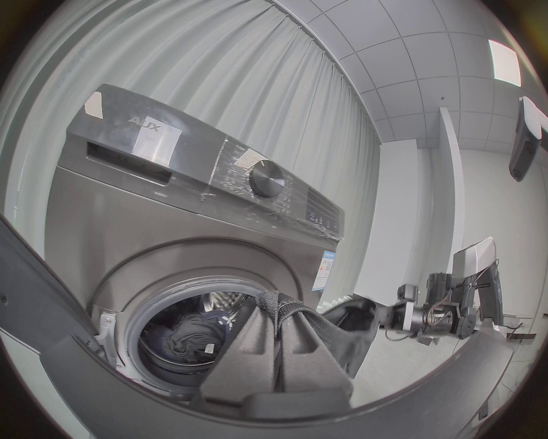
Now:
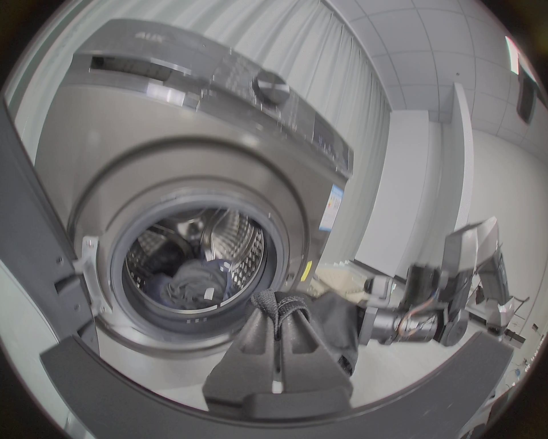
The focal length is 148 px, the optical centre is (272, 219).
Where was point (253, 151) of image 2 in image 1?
[251, 242]
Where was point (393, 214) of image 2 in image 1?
[388, 246]
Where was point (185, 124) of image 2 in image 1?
[189, 227]
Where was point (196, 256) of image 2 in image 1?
[196, 309]
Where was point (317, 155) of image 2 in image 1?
[309, 230]
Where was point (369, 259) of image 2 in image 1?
[367, 293]
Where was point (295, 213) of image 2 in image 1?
[290, 283]
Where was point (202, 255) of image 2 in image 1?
[201, 307]
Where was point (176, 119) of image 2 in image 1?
[180, 222]
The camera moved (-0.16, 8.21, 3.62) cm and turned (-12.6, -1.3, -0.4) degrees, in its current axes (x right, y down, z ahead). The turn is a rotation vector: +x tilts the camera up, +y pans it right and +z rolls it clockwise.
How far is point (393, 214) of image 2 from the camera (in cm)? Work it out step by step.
In image 1: (388, 246)
Lens distortion: too large to triangulate
Depth by eye ≈ 191.6 cm
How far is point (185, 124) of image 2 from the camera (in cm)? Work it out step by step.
In image 1: (189, 227)
Lens distortion: too large to triangulate
Depth by eye ≈ 14.1 cm
